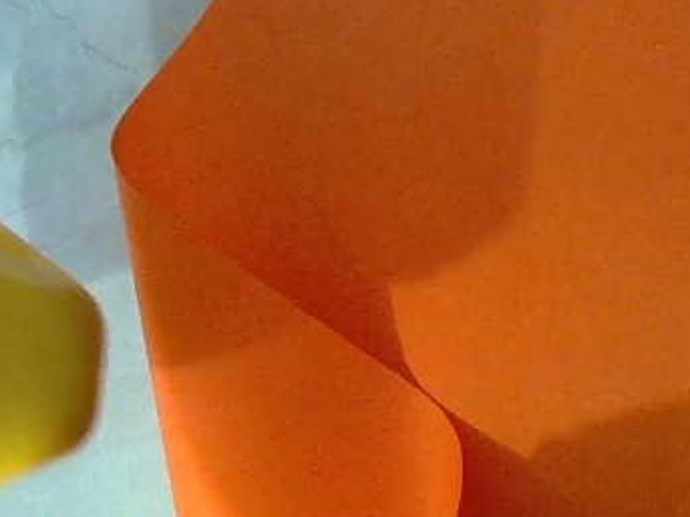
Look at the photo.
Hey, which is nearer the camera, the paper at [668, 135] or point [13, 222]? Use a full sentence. Of the paper at [668, 135] and point [13, 222], the camera is closer to the paper at [668, 135].
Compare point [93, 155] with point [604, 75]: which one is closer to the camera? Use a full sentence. Looking at point [93, 155] and point [604, 75], the camera sits closer to point [604, 75].
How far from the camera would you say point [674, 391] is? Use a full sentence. From where the picture was taken, point [674, 391] is about 7.6 centimetres away.
